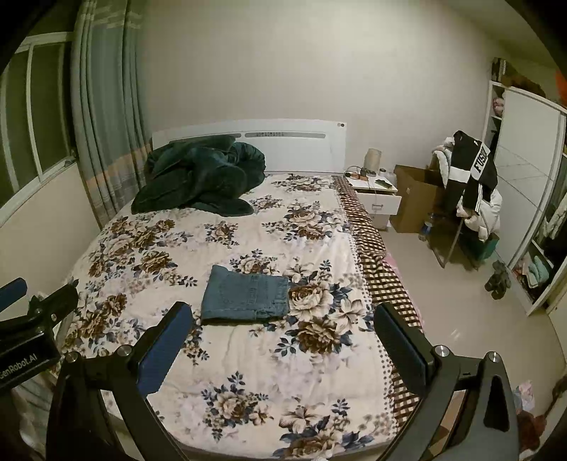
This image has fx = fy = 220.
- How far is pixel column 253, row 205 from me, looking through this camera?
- 1.43 m
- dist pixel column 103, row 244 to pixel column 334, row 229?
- 1.48 m
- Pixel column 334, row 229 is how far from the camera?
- 1.21 m
